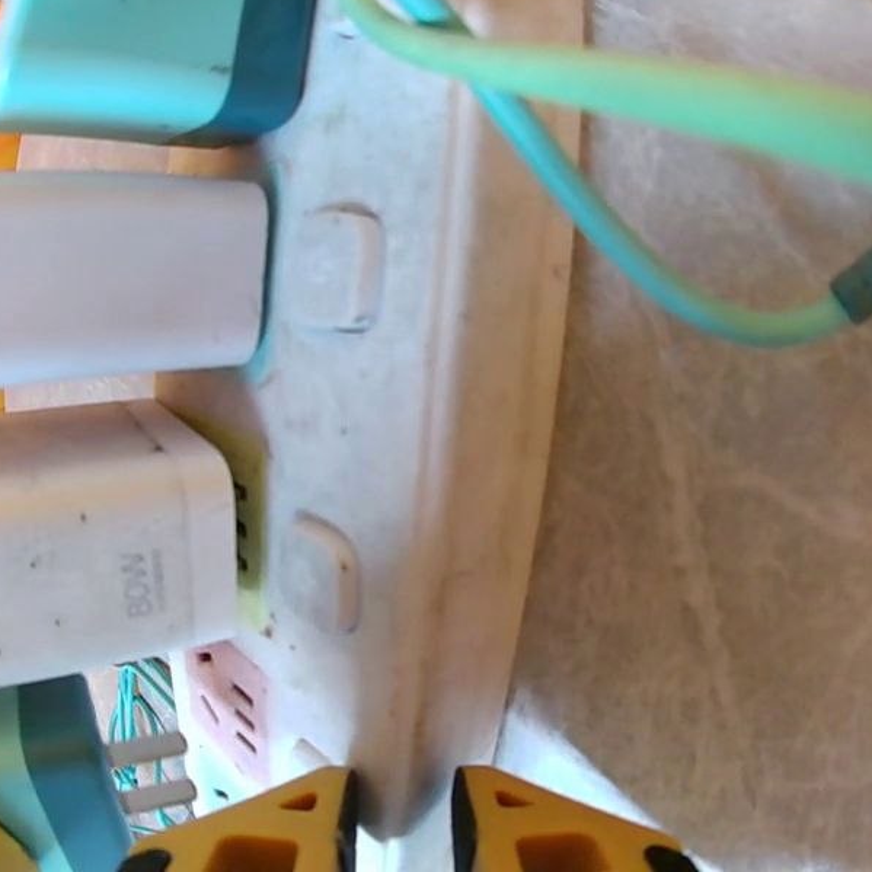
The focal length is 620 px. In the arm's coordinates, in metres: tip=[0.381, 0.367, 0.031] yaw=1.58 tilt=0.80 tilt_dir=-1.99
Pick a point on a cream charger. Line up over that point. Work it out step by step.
Cream charger: pixel (38, 548)
Spot straight below the gripper: (420, 768)
Gap right in the picture ~ -0.026 m
Gap up in the picture ~ 0.041 m
Picture right, in the arm's axes = (cos(yaw), sin(yaw)) = (cos(1.58), sin(1.58)) = (-0.009, 1.000)
Picture up, in the arm's axes = (-sin(yaw), cos(yaw)) = (-1.000, -0.009)
Move = gap right * picture right + gap up * picture up = -0.026 * (-0.009, 1.000) + 0.041 * (-1.000, -0.009) = (-0.041, -0.026) m
Target = tip + move = (0.381, 0.367) + (-0.041, -0.026) = (0.340, 0.341) m
Distance to move = sqrt((-0.041)**2 + (-0.026)**2) = 0.049 m
Already lined up (within 0.02 m)? 0.049 >= 0.02, so no
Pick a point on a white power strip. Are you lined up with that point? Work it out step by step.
White power strip: pixel (444, 424)
Spot straight below the gripper: (420, 768)
Gap right in the picture ~ 0.009 m
Gap up in the picture ~ 0.056 m
Picture right, in the arm's axes = (cos(yaw), sin(yaw)) = (cos(1.58), sin(1.58)) = (-0.009, 1.000)
Picture up, in the arm's axes = (-sin(yaw), cos(yaw)) = (-1.000, -0.009)
Move = gap right * picture right + gap up * picture up = 0.009 * (-0.009, 1.000) + 0.056 * (-1.000, -0.009) = (-0.056, 0.008) m
Target = tip + move = (0.381, 0.367) + (-0.056, 0.008) = (0.325, 0.375) m
Distance to move = sqrt((-0.056)**2 + 0.008**2) = 0.057 m
Lined up (within 0.02 m)? 0.057 >= 0.02, so no
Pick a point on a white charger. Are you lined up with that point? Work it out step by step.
White charger: pixel (80, 286)
Spot straight below the gripper: (420, 768)
Gap right in the picture ~ -0.022 m
Gap up in the picture ~ 0.074 m
Picture right, in the arm's axes = (cos(yaw), sin(yaw)) = (cos(1.58), sin(1.58)) = (-0.009, 1.000)
Picture up, in the arm's axes = (-sin(yaw), cos(yaw)) = (-1.000, -0.009)
Move = gap right * picture right + gap up * picture up = -0.022 * (-0.009, 1.000) + 0.074 * (-1.000, -0.009) = (-0.074, -0.023) m
Target = tip + move = (0.381, 0.367) + (-0.074, -0.023) = (0.307, 0.344) m
Distance to move = sqrt((-0.074)**2 + (-0.023)**2) = 0.077 m
Lined up (within 0.02 m)? 0.077 >= 0.02, so no
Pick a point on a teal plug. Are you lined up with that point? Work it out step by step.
Teal plug: pixel (139, 53)
Spot straight below the gripper: (420, 768)
Gap right in the picture ~ -0.014 m
Gap up in the picture ~ 0.104 m
Picture right, in the arm's axes = (cos(yaw), sin(yaw)) = (cos(1.58), sin(1.58)) = (-0.009, 1.000)
Picture up, in the arm's axes = (-sin(yaw), cos(yaw)) = (-1.000, -0.009)
Move = gap right * picture right + gap up * picture up = -0.014 * (-0.009, 1.000) + 0.104 * (-1.000, -0.009) = (-0.104, -0.015) m
Target = tip + move = (0.381, 0.367) + (-0.104, -0.015) = (0.277, 0.352) m
Distance to move = sqrt((-0.104)**2 + (-0.015)**2) = 0.105 m
Lined up (within 0.02 m)? 0.105 >= 0.02, so no
